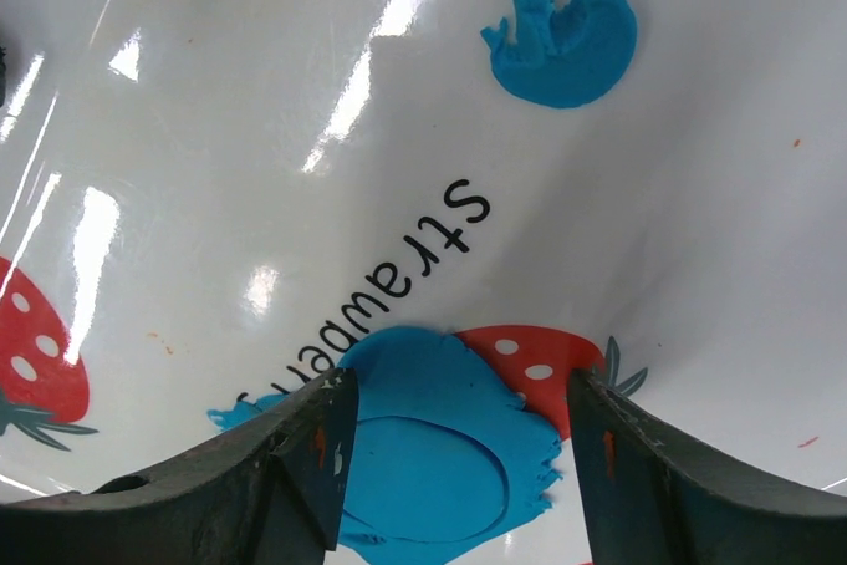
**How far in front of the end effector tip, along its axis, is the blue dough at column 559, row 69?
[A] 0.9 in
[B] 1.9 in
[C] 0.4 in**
A

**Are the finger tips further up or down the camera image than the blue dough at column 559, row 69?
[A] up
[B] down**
B

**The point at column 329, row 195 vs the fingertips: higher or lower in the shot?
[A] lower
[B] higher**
B

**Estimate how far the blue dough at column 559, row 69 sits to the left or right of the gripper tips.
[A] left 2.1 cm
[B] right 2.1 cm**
B

